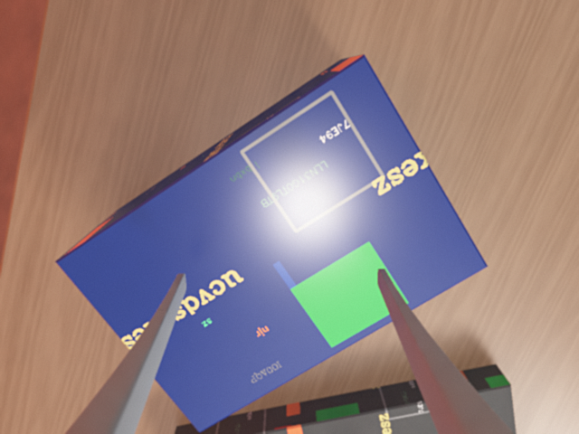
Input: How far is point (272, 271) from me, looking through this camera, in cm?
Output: From the lens, point (272, 271) is about 18.0 cm away.
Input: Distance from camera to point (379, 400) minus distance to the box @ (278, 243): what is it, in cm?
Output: In this image, point (379, 400) is behind the box @ (278, 243) by roughly 8.6 cm.
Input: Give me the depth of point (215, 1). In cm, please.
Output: Point (215, 1) is at a depth of 22.0 cm.
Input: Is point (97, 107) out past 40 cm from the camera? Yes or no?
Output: No.
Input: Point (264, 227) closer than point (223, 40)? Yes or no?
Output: Yes.
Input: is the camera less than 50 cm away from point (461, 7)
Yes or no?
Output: Yes.
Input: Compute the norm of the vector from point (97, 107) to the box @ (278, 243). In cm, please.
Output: The segment joining point (97, 107) and the box @ (278, 243) has a length of 11.8 cm.
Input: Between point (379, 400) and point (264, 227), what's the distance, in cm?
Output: The direct distance between point (379, 400) and point (264, 227) works out to 14.0 cm.
